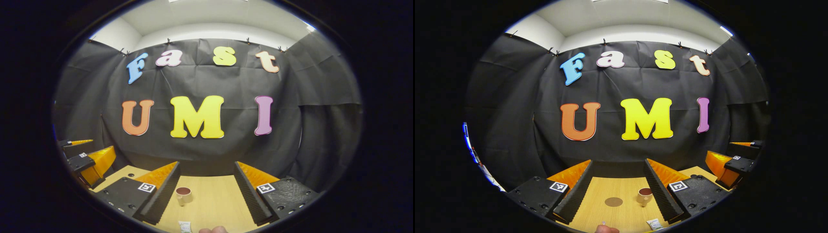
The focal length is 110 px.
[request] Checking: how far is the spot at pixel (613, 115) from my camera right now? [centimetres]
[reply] 60.0 cm.
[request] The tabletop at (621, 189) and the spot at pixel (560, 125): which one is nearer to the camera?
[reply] The tabletop at (621, 189).
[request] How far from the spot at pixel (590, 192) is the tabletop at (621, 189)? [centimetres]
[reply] 17.3 cm.
